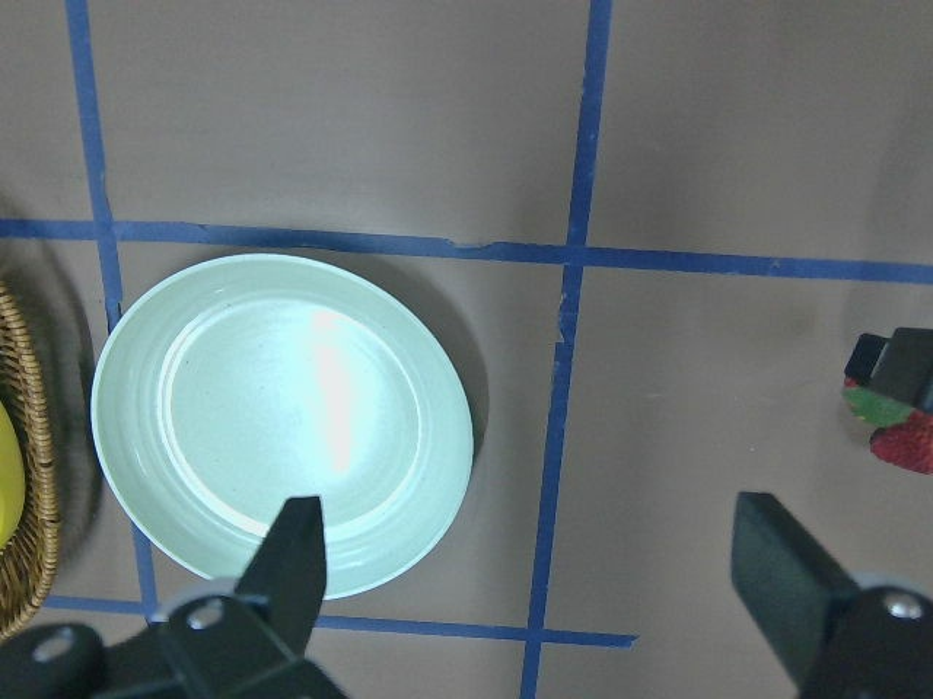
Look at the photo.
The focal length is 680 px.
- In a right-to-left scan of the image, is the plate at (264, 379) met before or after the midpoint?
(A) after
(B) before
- A
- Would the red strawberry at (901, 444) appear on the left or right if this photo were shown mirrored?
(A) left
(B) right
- A
